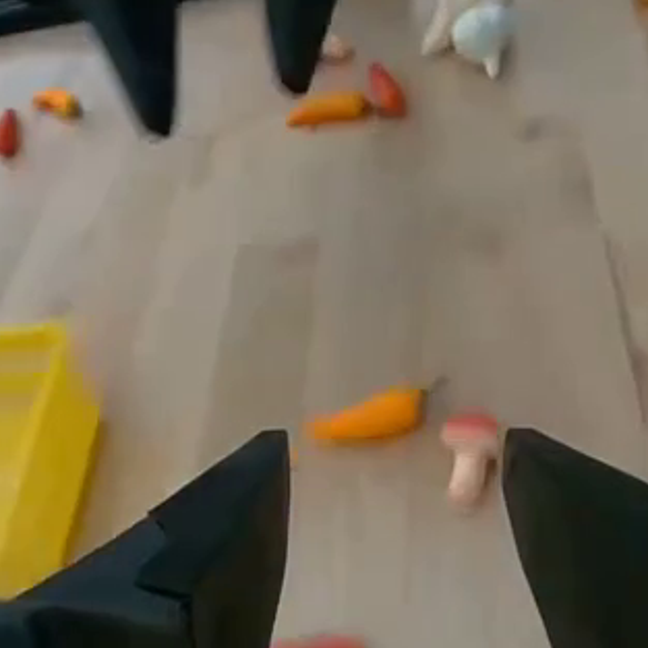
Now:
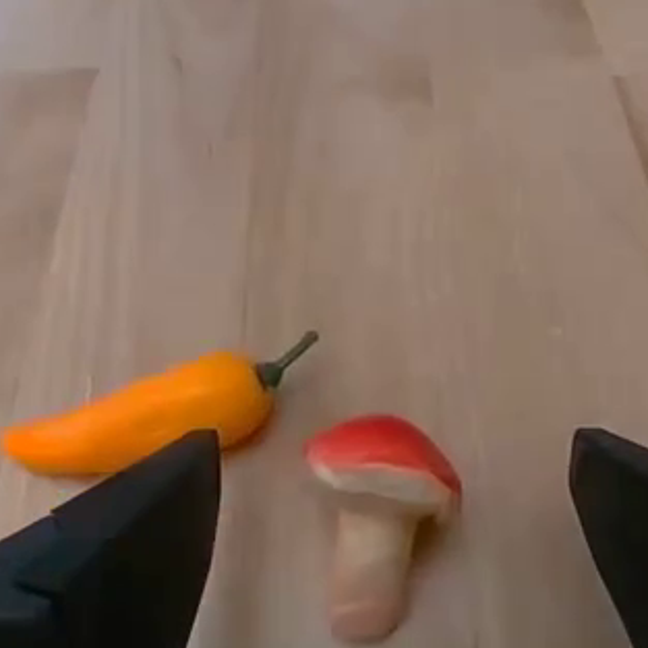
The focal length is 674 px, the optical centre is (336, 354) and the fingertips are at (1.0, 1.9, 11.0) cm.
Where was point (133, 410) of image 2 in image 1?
[364, 412]
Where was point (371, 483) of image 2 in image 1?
[468, 440]
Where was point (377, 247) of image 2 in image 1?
[472, 330]
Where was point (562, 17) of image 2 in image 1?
[577, 197]
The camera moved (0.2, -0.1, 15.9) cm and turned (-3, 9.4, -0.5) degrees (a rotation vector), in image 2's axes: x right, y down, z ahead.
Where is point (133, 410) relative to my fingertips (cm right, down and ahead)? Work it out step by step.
In image 1: (364, 412)
Lens distortion: small
With the camera's turn undone = (364, 412) rotated by (3, -9.4, 0.5) degrees = (253, 377)
Disparity in x = 253 - 133 = 120 px
Pixels from centre = 253 - 336 = -83 px
Depth = (focal length * move right - pixels from centre * move ahead) / disparity = (674 * 0.2 - (-83) * 15.9) / 120 = (134.8 - (-1319.7)) / 120 = 1454.5 / 120 = 12.1 cm
Right of the camera = (x - centre x) * depth / focal length = (133 - 336) * 12.1 / 674 = -3.6 cm
Down from the camera = (y - centre y) * depth / focal length = (410 - 354) * 12.1 / 674 = 1.0 cm
Offset = (right, down, depth) - fingertips = (-3.6, 1.0, 12.1) - (1.0, 1.9, 11.0) = (-4.6, -0.9, 1.1) cm
Between the fingers? maybe
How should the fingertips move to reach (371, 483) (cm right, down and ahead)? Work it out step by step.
In image 1: (468, 440)
Lens distortion: small
With the camera's turn undone = (468, 440) rotated by (3, -9.4, 0.5) degrees = (355, 404)
Disparity in y = 404 - 483 = -79 px
Pixels from centre = 404 - 354 = 50 px
Depth = (focal length * move down - pixels from centre * move ahead) / disparity = (674 * (-0.1) - 50 * 15.9) / (-79) = (-67.4 - 795) / (-79) = -862.4 / (-79) = 10.9 cm
Right of the camera = (x - centre x) * depth / focal length = (371 - 336) * 10.9 / 674 = 0.6 cm
Down from the camera = (y - centre y) * depth / focal length = (483 - 354) * 10.9 / 674 = 2.1 cm
Offset = (right, down, depth) - fingertips = (0.6, 2.1, 10.9) - (1.0, 1.9, 11.0) = (-0.4, 0.2, -0.1) cm
Between the fingers? yes
